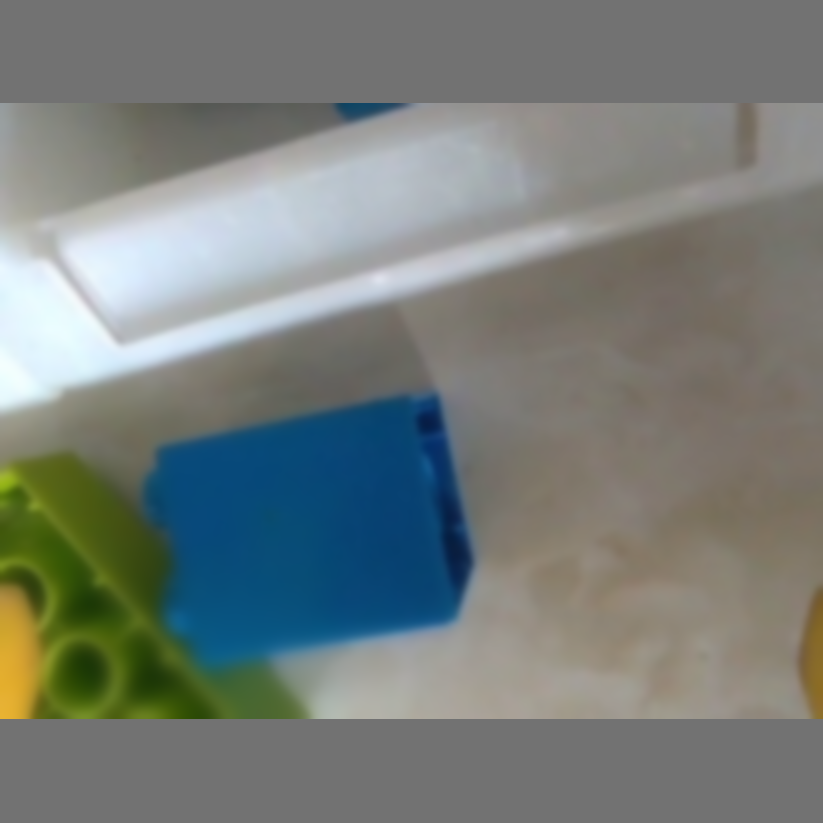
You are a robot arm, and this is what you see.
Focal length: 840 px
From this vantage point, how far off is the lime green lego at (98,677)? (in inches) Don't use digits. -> Five inches
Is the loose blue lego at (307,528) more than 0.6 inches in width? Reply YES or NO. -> YES
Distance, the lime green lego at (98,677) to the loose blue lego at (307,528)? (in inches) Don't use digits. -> Two inches
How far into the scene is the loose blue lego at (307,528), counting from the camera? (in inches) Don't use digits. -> Five inches
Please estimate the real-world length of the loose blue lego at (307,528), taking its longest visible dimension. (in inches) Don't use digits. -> Two inches
